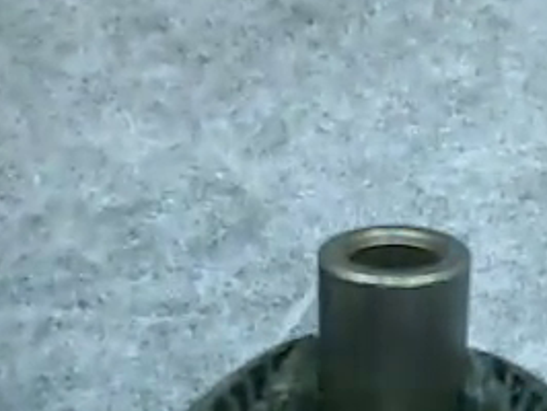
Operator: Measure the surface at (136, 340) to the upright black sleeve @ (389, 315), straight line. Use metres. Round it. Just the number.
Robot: 0.10
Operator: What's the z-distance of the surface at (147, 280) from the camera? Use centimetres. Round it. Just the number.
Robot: 20
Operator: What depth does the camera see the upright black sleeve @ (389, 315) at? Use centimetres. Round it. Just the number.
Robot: 10
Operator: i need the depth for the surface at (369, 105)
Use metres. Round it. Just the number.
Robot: 0.19
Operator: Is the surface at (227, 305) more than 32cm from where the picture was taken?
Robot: nope
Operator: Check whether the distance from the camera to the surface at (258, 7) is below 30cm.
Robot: yep
